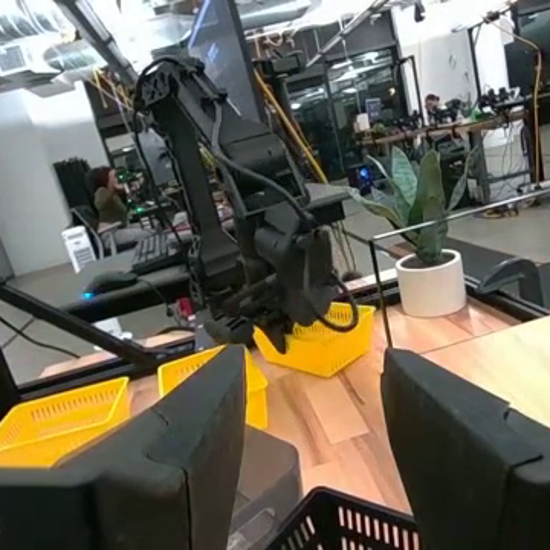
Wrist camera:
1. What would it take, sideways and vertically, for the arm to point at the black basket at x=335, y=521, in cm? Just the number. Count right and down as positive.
(3.1, 22.5)
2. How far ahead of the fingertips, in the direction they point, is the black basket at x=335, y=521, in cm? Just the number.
16.6
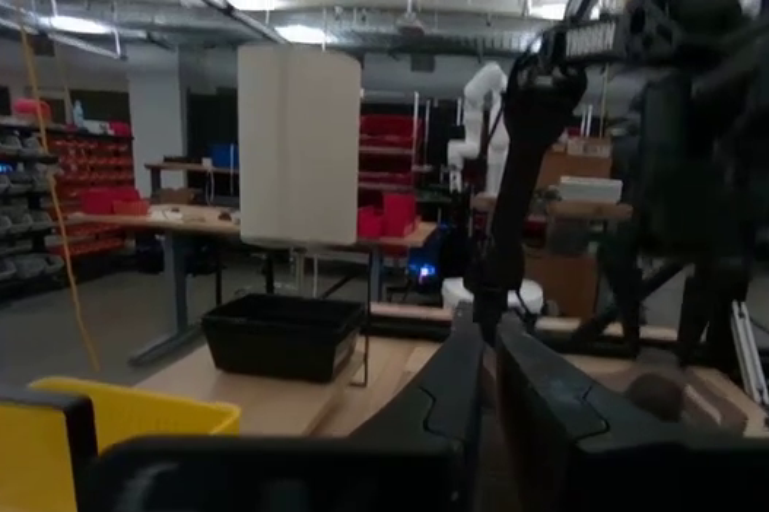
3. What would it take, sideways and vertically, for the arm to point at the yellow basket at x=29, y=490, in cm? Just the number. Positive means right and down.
(-19.2, 10.3)
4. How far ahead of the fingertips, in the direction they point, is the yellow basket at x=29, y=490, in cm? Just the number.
5.9
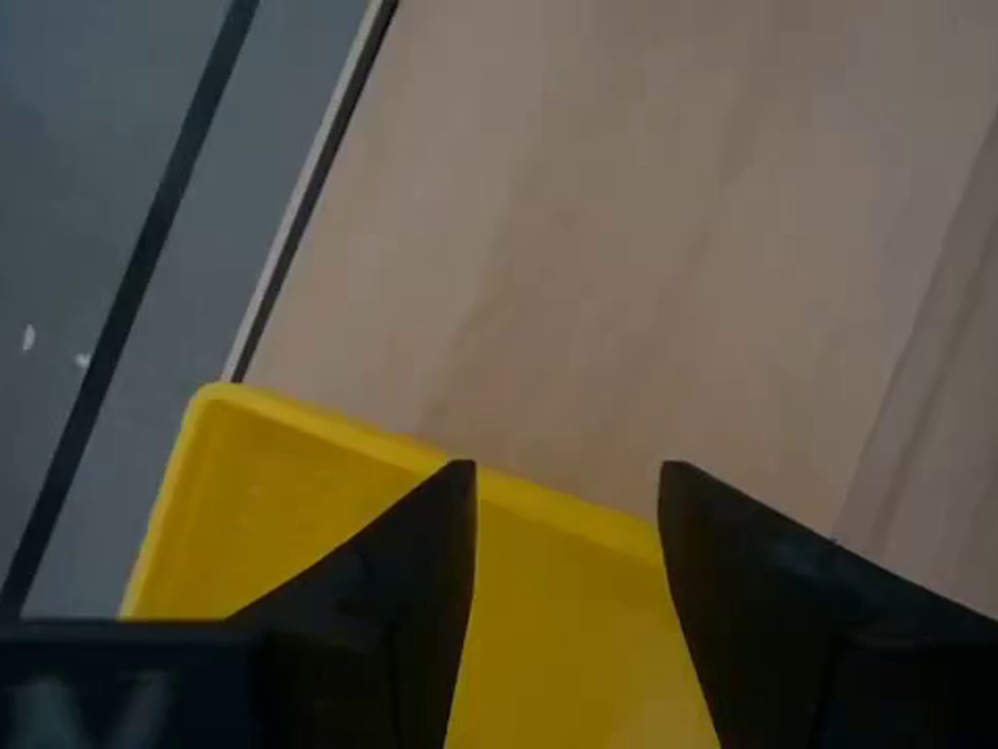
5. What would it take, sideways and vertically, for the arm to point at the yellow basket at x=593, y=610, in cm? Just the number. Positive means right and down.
(1.2, 7.9)
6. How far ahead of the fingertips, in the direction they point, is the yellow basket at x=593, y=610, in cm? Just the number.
7.1
